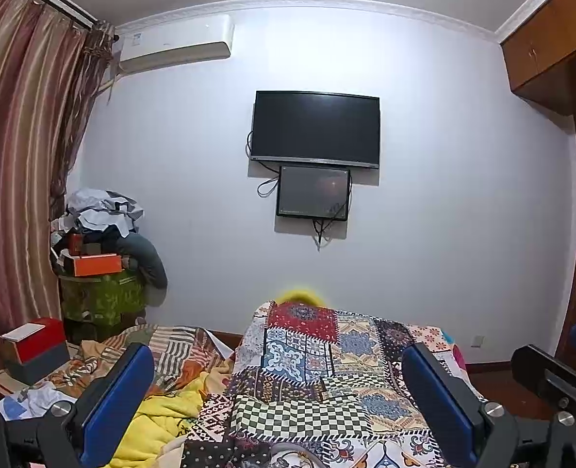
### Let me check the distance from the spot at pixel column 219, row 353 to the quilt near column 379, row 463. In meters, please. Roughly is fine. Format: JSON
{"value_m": 0.87}

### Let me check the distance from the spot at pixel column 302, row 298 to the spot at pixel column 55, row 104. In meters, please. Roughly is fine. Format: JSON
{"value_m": 2.09}

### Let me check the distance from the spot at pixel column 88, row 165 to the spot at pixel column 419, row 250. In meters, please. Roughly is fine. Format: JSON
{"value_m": 2.33}

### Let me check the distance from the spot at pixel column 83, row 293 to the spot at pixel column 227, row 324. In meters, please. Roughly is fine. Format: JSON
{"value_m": 0.91}

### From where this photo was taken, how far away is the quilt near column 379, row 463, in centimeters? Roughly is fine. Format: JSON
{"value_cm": 36}

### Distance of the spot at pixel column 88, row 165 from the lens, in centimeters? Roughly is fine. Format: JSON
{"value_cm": 181}

